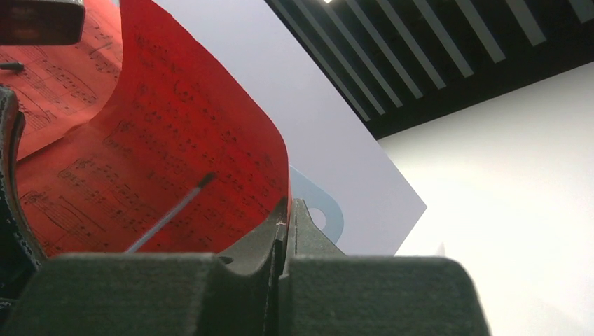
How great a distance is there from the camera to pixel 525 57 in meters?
1.221

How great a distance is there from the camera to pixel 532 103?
43.69 inches

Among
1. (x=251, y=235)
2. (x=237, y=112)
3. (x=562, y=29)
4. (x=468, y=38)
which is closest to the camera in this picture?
(x=251, y=235)

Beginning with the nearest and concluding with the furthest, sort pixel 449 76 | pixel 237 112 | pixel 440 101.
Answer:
pixel 237 112 < pixel 449 76 < pixel 440 101

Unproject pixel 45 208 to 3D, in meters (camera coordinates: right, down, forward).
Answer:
(-0.163, 0.027, 0.191)

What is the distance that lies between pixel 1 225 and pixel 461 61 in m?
1.586

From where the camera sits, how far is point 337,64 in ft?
5.803

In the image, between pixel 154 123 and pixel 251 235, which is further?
pixel 154 123

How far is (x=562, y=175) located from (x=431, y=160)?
0.523 m

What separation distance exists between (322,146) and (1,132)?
65.2 cm

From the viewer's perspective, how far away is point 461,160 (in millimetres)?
1128

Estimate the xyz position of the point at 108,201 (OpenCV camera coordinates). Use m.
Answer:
(-0.132, 0.024, 0.206)

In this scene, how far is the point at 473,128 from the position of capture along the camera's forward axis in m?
1.252

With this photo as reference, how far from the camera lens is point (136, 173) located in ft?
0.710

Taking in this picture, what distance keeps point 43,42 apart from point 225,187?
12.6cm

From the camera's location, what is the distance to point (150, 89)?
19.6 cm

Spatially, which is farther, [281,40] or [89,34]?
[281,40]

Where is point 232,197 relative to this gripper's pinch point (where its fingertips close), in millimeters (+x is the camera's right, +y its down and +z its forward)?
(-40, 2, 49)

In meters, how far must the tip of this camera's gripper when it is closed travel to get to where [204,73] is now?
0.089

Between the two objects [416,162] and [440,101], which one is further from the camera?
[440,101]

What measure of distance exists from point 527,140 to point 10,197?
1.203 metres

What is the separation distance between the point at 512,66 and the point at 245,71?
1.190 m

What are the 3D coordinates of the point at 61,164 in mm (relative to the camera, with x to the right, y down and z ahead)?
(-165, -1, 206)

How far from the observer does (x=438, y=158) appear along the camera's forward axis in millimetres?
1254

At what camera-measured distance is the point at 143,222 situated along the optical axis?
20.8cm

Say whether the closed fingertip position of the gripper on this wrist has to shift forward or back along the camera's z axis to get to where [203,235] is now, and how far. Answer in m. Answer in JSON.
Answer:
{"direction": "forward", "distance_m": 0.062}

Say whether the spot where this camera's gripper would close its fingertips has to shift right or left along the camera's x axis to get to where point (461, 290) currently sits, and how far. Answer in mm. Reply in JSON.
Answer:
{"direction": "right", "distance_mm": 22}
